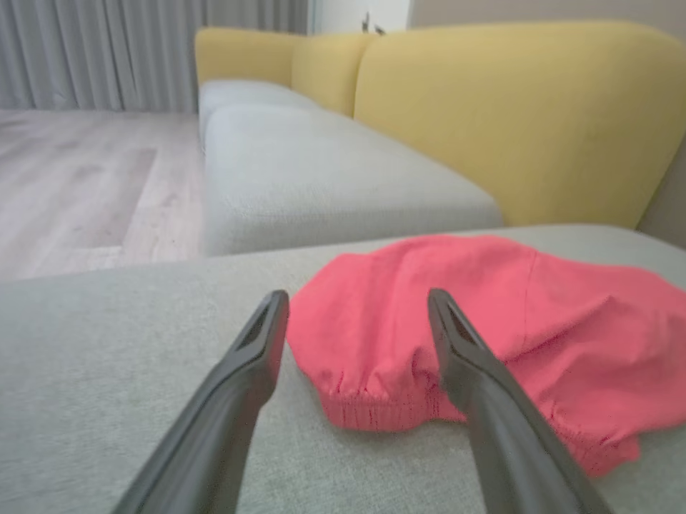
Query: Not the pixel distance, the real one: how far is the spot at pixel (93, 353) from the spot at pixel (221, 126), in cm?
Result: About 99.5 centimetres.
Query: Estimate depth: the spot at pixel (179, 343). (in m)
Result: Depth: 0.222 metres.
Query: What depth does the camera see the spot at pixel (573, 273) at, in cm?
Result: Its depth is about 27.0 centimetres.
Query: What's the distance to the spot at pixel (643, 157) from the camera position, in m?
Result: 0.644 metres, roughly.
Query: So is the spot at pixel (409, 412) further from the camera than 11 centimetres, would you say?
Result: Yes.
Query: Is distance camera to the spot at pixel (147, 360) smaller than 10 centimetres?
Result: No.
